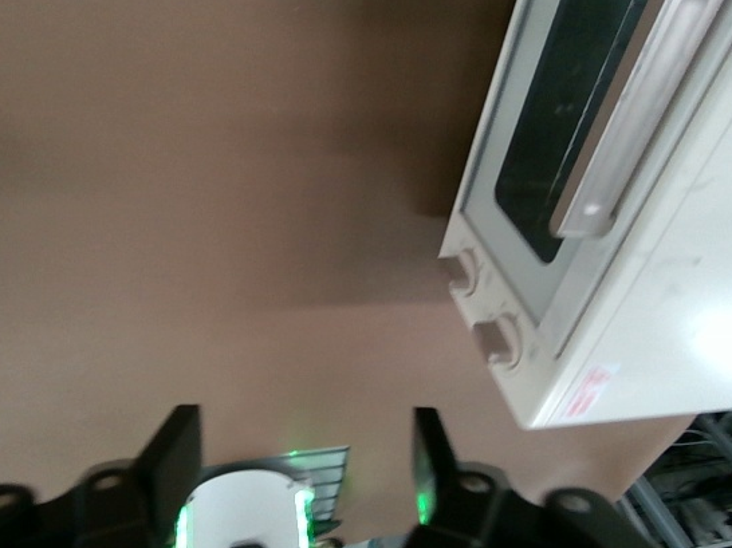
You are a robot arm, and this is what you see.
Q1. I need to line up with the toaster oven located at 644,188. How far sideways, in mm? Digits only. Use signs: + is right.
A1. +146

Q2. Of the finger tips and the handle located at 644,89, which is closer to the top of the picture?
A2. The handle located at 644,89

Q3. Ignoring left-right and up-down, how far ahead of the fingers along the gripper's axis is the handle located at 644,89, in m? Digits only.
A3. 0.077

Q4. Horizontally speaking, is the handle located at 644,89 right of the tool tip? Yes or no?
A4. Yes

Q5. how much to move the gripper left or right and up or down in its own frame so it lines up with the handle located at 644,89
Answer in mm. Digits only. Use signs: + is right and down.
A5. (+135, -109)

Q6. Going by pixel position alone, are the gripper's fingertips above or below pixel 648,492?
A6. Above

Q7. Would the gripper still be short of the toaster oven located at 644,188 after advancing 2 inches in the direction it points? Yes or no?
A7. Yes

